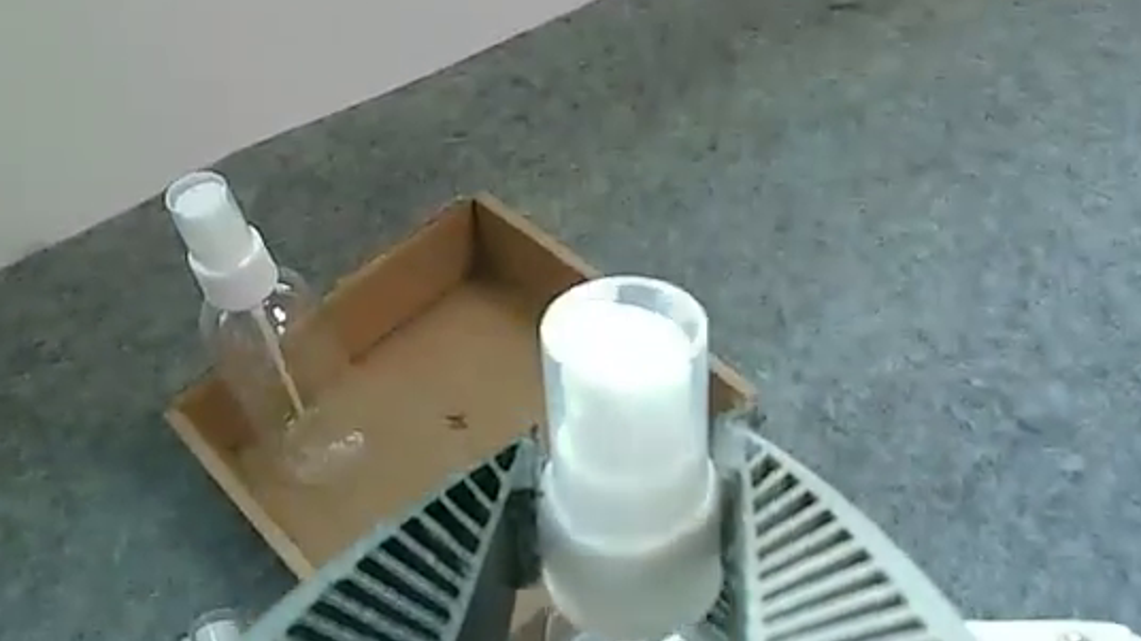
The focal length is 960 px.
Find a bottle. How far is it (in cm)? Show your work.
Location: (275, 350)
Edge pixels: (211, 353), (316, 298)
Size in pixels = sqrt((316 - 211)^2 + (353 - 298)^2) = 119 px
Physical size ≈ 3.8 cm
Depth = focal length * physical size / size in pixels = 960 * 3.8 / 119 = 30.7 cm
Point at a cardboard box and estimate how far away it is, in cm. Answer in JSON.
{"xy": [435, 318], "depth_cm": 41.5}
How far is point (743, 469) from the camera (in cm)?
11.7
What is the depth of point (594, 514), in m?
0.116
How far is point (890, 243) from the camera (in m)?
0.424
